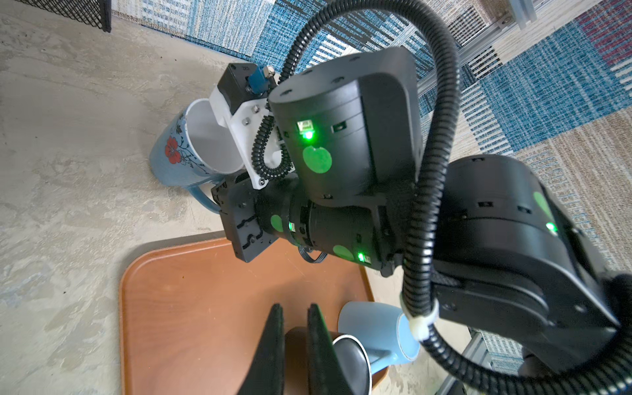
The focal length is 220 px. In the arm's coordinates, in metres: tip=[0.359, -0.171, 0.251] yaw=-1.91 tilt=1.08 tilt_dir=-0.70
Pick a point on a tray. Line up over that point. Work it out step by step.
Tray: pixel (191, 308)
Spot straight below the gripper: (192, 320)
Error right in the picture ≈ -0.003 m
Error up in the picture ≈ 0.012 m
Picture right, in the arm's axes = (cos(yaw), sin(yaw)) = (cos(-1.91), sin(-1.91)) = (-0.333, -0.943)
Picture up, in the arm's axes = (-sin(yaw), cos(yaw)) = (0.943, -0.333)
Move = error right × picture right + error up × picture up = -0.003 × (-0.333, -0.943) + 0.012 × (0.943, -0.333) = (0.012, -0.001) m
Goal = tip + move = (0.359, -0.171) + (0.012, -0.001) = (0.371, -0.172) m
Distance to move = √(0.012² + (-0.001)²) = 0.012 m
Lined up to begin with (within 0.02 m)? 0.012 < 0.02, so yes
